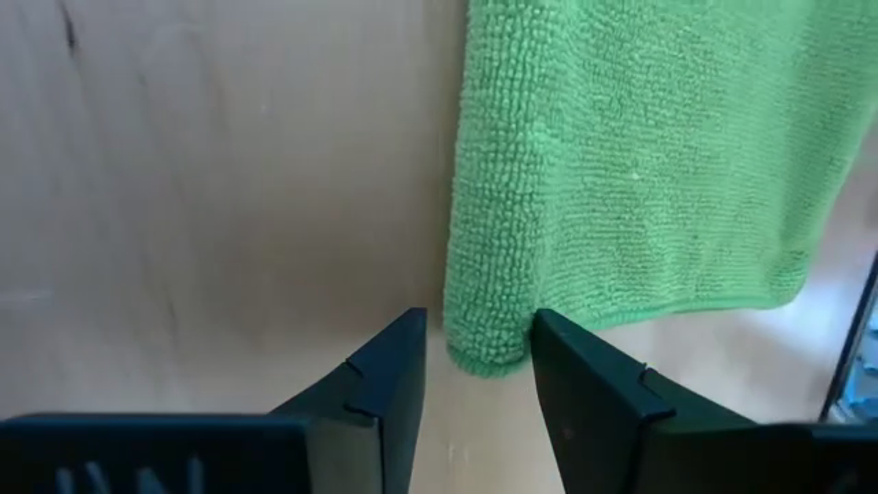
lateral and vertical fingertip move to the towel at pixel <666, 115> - 58 millimeters to the right, 48 millimeters up.
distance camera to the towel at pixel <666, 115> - 134 millimeters.
